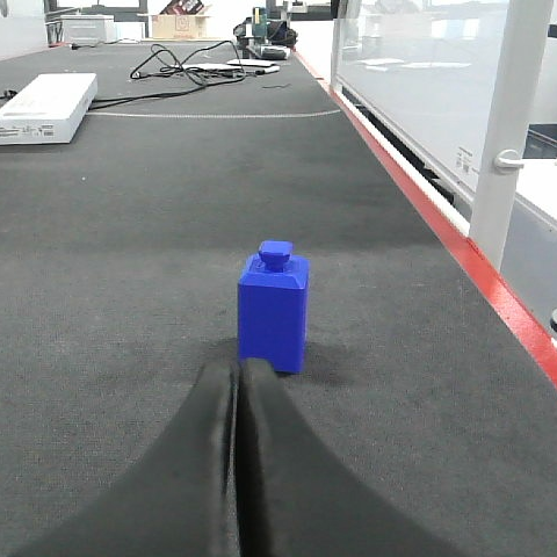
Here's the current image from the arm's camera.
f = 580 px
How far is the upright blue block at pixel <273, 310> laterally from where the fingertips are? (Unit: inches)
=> right by 1.1 in
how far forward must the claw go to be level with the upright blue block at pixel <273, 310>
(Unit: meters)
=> 0.250 m
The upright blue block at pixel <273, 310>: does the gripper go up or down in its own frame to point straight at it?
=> down
